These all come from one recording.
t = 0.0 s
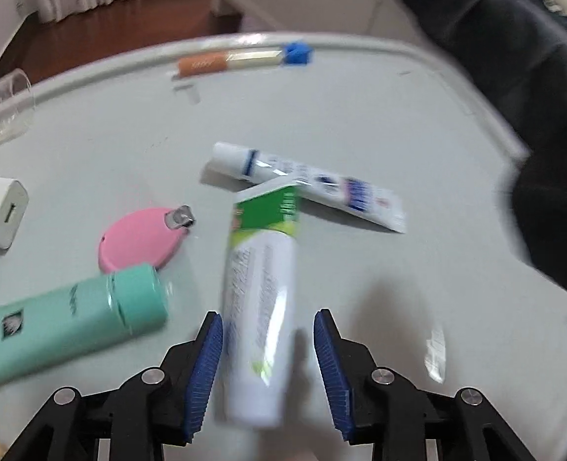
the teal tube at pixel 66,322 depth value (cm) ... 9.6
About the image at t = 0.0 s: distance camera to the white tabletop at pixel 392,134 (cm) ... 21.4
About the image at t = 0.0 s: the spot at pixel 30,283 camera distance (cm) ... 11.6
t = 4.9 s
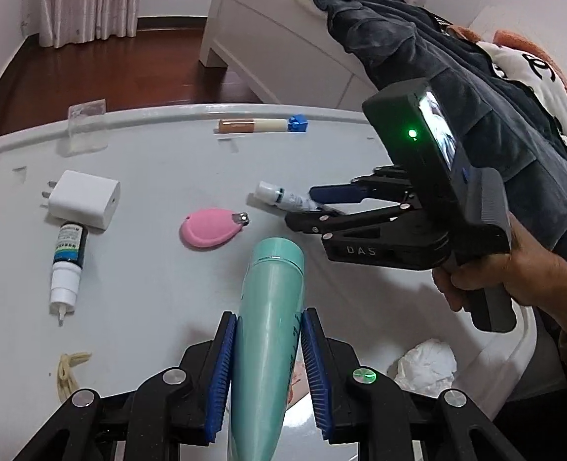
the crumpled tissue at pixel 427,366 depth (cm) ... 19.2
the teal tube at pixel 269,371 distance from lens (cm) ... 9.4
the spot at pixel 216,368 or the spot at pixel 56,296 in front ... spot at pixel 216,368
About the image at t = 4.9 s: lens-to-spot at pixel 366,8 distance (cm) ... 59.6
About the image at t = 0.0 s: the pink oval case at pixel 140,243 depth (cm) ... 13.3
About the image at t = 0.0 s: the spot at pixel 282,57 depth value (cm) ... 23.2
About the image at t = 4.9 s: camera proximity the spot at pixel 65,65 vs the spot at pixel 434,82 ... spot at pixel 434,82
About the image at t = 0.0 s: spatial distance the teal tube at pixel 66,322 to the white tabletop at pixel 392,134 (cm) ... 23.6
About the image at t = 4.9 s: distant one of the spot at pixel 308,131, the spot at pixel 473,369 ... spot at pixel 308,131
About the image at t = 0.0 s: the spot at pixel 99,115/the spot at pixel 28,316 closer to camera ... spot at pixel 28,316
